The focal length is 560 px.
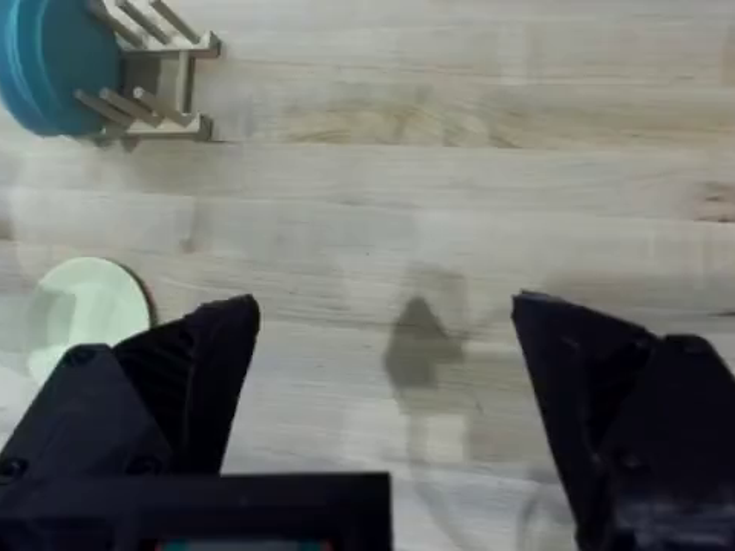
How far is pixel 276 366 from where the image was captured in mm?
419

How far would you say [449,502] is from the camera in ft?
1.26

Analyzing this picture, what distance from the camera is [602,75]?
1.255 feet

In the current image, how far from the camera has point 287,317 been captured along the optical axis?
1.380 feet

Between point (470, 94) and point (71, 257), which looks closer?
point (470, 94)

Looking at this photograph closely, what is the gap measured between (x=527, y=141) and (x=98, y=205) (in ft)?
1.13

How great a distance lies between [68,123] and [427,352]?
0.994 feet

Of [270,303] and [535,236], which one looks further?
[270,303]

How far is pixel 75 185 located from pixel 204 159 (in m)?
0.12

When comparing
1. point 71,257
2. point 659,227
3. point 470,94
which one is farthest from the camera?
point 71,257

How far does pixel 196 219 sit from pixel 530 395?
11.14 inches

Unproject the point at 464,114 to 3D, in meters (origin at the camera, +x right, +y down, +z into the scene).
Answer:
(0.071, -0.117, 0.402)

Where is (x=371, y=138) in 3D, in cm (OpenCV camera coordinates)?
(0.3, -10.3, 41.7)

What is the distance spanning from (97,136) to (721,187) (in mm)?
469

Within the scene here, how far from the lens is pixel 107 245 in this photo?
461 millimetres

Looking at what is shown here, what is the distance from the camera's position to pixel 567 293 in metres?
0.38

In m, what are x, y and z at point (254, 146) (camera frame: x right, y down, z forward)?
(-0.088, -0.101, 0.438)

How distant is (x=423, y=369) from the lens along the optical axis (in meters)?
0.40

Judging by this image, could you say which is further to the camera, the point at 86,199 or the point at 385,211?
the point at 86,199

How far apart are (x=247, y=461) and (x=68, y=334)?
18.4 centimetres

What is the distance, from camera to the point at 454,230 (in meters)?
0.40

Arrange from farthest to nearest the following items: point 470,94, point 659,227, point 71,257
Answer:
point 71,257 → point 470,94 → point 659,227

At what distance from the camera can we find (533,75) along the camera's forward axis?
1.291 ft
